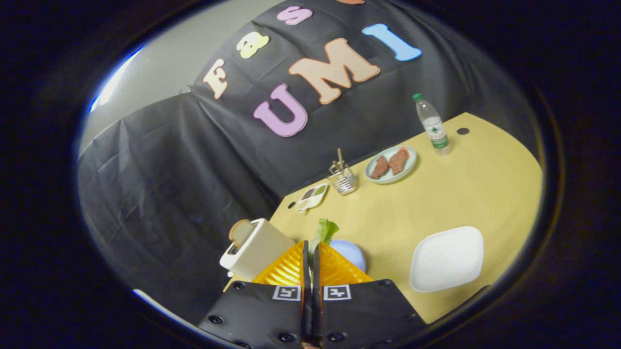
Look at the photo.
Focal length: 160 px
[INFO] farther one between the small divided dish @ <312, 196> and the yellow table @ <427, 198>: small divided dish
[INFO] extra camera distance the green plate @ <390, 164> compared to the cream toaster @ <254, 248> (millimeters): 171
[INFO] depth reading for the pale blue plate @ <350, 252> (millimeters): 338
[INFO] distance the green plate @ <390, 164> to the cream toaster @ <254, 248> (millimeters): 555
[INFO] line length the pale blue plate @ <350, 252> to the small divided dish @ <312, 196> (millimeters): 438
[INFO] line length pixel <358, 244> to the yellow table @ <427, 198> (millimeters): 225
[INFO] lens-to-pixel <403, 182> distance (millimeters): 450
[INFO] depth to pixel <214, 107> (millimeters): 879
